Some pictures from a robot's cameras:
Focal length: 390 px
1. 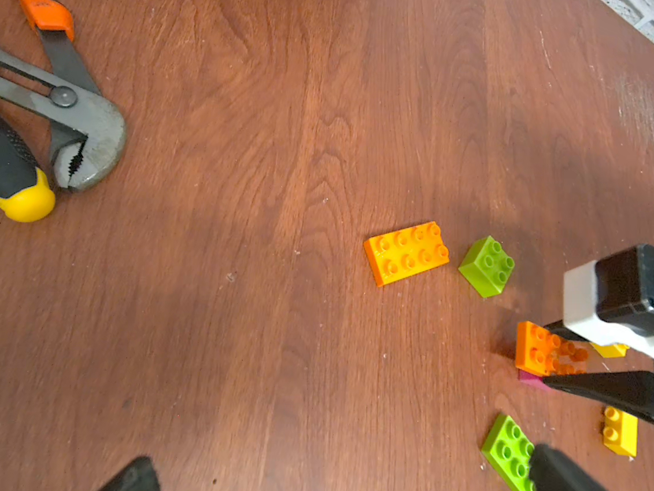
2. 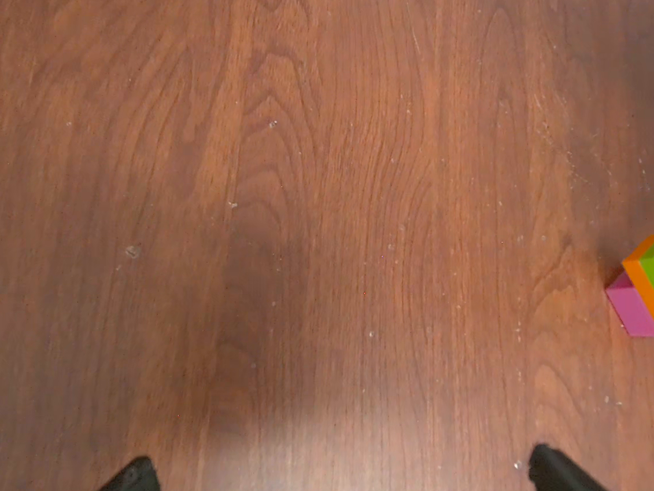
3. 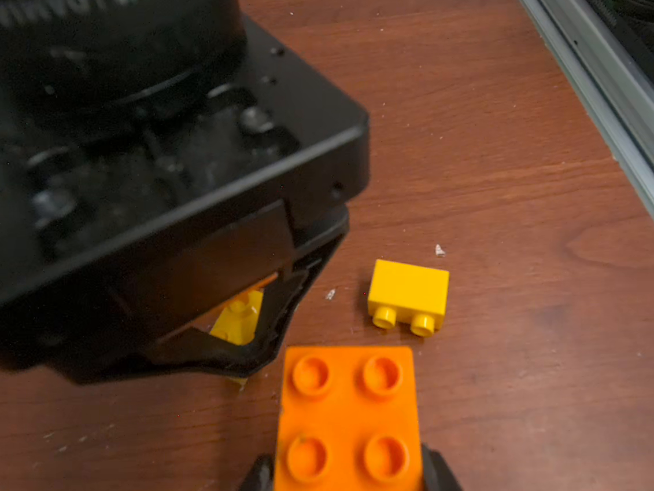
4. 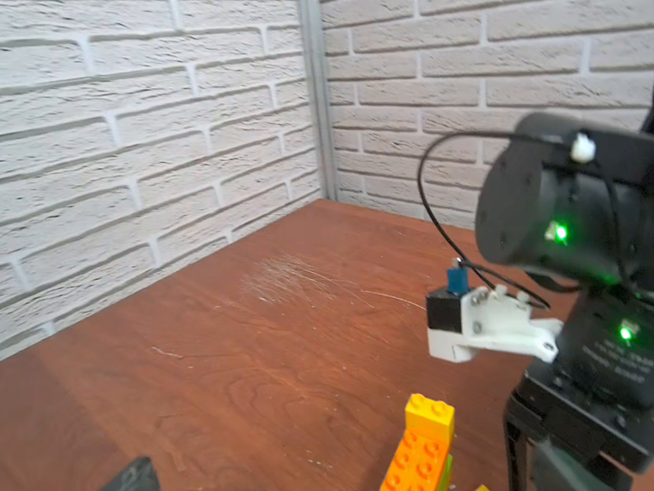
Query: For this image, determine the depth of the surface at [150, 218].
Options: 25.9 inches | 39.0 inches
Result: 25.9 inches
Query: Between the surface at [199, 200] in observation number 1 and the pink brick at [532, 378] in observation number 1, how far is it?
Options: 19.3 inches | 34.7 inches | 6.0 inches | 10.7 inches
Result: 10.7 inches
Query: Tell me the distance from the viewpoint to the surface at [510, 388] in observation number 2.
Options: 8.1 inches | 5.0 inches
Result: 8.1 inches
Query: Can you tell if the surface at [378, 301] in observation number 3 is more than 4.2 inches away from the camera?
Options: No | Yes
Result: Yes
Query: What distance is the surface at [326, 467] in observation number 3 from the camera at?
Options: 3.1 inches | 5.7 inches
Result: 3.1 inches
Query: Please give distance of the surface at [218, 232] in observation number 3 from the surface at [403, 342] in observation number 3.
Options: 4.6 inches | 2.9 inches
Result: 4.6 inches
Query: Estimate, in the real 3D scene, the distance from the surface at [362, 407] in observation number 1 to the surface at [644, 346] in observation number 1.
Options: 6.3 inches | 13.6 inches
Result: 6.3 inches
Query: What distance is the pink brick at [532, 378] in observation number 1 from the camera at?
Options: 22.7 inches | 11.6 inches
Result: 11.6 inches
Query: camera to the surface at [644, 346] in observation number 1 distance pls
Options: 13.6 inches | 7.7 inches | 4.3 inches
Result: 7.7 inches
